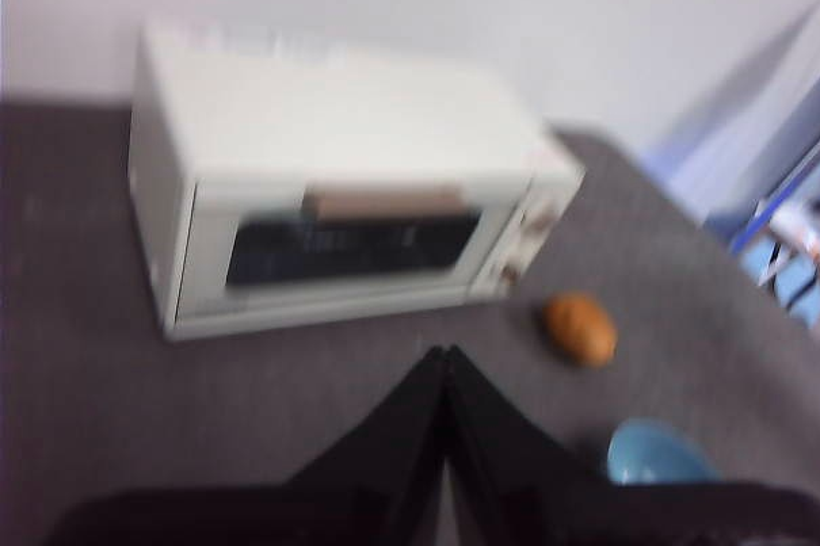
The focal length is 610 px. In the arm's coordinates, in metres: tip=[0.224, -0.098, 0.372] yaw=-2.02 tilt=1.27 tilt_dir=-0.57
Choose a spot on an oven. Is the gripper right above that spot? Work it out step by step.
Oven: at (338, 195)
Going straight down, the gripper lands: below the image
Offset right in the image ~ -0.019 m
Offset up in the image ~ 0.297 m
Image right, in the arm's axes = (cos(yaw), sin(yaw)) = (cos(-2.02), sin(-2.02)) = (-0.434, -0.901)
Image up, in the arm's axes = (-sin(yaw), cos(yaw)) = (0.901, -0.434)
Move = offset right * image right + offset up * image up = -0.019 * (-0.434, -0.901) + 0.297 * (0.901, -0.434) = (0.276, -0.112) m
Goal = tip + move = (0.224, -0.098) + (0.276, -0.112) = (0.500, -0.210) m
Length of the move = sqrt(0.276**2 + (-0.112)**2) = 0.298 m
Lined up (within 0.02 m)? 0.298 >= 0.02, so no
